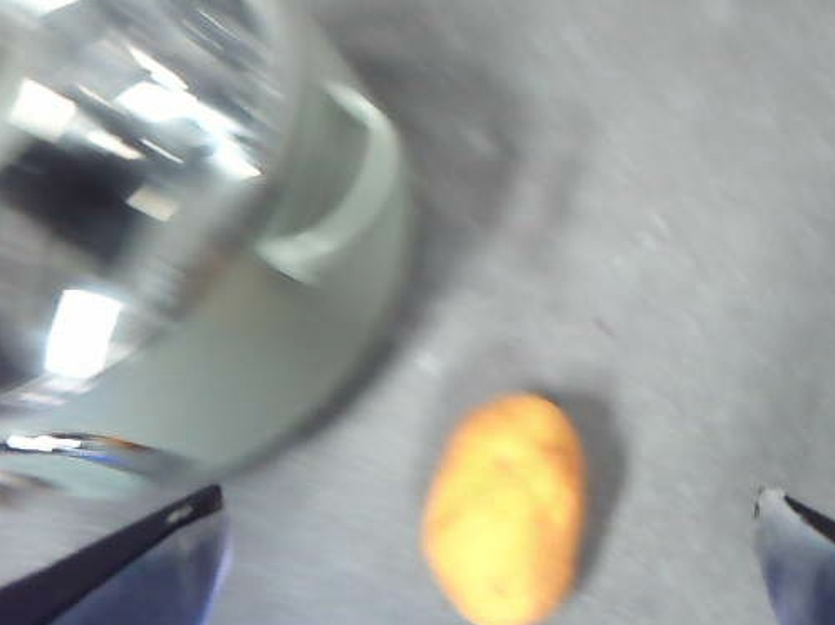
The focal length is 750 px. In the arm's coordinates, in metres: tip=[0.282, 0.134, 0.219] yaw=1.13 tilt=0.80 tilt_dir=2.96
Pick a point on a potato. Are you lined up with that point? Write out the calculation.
Potato: pixel (507, 510)
Where the gripper would land if lowered vertically: (614, 606)
Gap right in the picture ≈ -0.032 m
Gap up in the picture ≈ 0.031 m
Picture right, in the arm's axes = (cos(yaw), sin(yaw)) = (cos(1.13), sin(1.13)) = (0.427, 0.904)
Picture up, in the arm's axes = (-sin(yaw), cos(yaw)) = (-0.904, 0.427)
Move = gap right × picture right + gap up × picture up = -0.032 × (0.427, 0.904) + 0.031 × (-0.904, 0.427) = (-0.042, -0.016) m
New position = tip + move = (0.282, 0.134) + (-0.042, -0.016) = (0.240, 0.118) m
Distance to move = √((-0.042)² + (-0.016)²) = 0.045 m
Lined up (within 0.02 m)? 0.045 ≥ 0.02, so no
